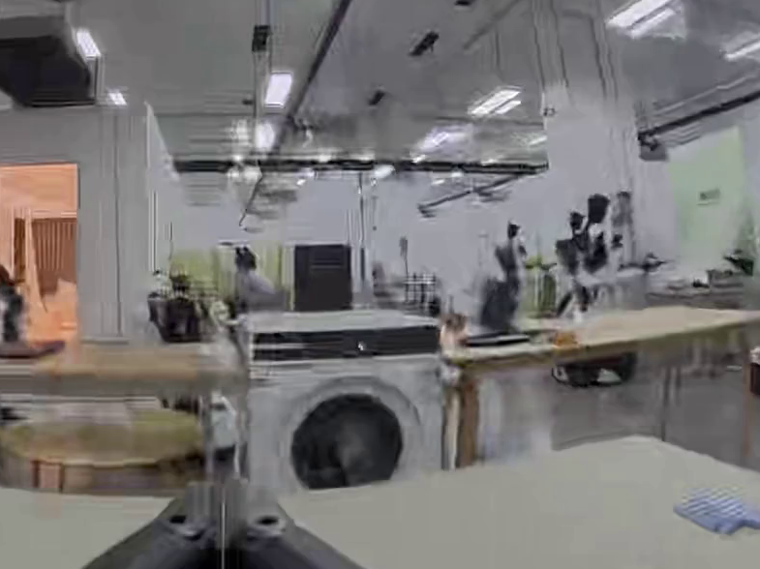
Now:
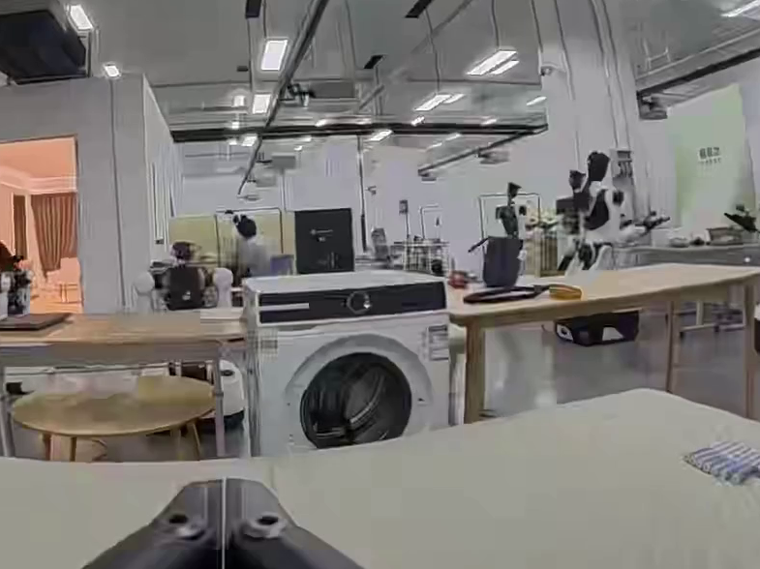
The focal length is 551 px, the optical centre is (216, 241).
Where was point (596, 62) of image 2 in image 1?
[598, 103]
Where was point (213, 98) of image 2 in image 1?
[216, 129]
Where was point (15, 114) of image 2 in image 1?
[18, 138]
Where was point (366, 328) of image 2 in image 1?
[360, 369]
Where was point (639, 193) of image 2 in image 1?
[638, 234]
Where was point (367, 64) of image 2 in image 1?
[371, 100]
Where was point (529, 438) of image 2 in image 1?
[521, 481]
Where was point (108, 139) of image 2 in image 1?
[111, 167]
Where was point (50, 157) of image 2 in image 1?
[52, 182]
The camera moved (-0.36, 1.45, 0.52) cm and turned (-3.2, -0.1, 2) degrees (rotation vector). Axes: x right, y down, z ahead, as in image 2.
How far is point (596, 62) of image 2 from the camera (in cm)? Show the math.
In image 1: (598, 103)
Lens distortion: too large to triangulate
Estimated depth ≈ 577.0 cm
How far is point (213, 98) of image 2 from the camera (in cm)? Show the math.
In image 1: (216, 129)
Lens distortion: small
With the camera's turn undone = (216, 129) rotated by (3.2, 0.1, -2) degrees = (212, 97)
Disparity in x = 212 − 213 = -1 px, too small to triangulate
Estimated depth ≈ 960.7 cm
